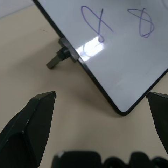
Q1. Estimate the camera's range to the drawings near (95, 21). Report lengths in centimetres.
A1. 18 cm.

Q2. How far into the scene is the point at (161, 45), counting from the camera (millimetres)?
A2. 211 mm.

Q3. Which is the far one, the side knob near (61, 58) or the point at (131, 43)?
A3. The point at (131, 43).

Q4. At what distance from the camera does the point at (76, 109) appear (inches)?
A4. 8 in.

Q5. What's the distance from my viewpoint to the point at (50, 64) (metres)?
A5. 0.25 m.

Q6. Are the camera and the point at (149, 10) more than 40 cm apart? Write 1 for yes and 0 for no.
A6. 0

